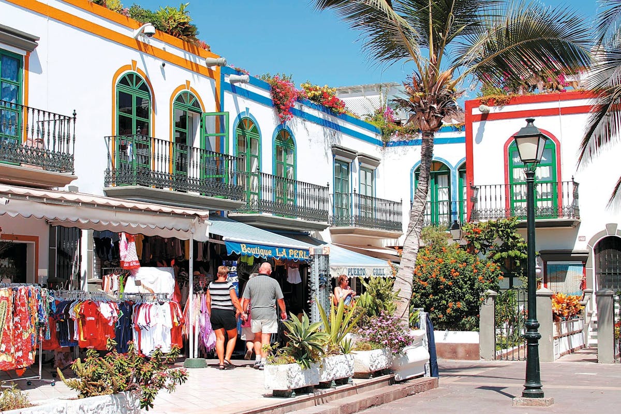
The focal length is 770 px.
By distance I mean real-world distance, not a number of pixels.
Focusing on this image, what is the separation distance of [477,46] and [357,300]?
17.5 ft

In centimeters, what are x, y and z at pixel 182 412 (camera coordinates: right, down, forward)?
(-136, 219, 827)

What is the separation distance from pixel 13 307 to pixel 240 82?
468 inches

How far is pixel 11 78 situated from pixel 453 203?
17.9 m

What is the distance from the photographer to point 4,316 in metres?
9.30

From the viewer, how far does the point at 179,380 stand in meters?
7.23

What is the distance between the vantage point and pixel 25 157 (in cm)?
1327

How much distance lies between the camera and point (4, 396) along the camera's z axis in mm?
5820

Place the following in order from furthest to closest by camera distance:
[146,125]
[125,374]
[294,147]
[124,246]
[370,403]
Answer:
1. [294,147]
2. [146,125]
3. [124,246]
4. [370,403]
5. [125,374]

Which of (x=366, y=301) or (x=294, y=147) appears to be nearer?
(x=366, y=301)

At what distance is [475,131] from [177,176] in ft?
42.2

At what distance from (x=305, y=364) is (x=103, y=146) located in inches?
334

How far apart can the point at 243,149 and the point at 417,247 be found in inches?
338

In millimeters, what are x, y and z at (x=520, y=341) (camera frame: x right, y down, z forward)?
(4992, 3199, 18344)

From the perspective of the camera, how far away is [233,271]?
14414 mm

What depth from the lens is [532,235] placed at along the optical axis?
430 inches

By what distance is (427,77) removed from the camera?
538 inches

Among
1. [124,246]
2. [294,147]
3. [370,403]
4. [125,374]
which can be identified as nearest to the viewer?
[125,374]

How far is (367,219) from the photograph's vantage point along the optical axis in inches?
1005

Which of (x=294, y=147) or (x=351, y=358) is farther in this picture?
(x=294, y=147)

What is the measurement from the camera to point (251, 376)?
11.5 m

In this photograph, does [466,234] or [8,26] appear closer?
[8,26]

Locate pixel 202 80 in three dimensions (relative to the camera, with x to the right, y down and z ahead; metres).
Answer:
(-2.71, -3.16, 19.30)
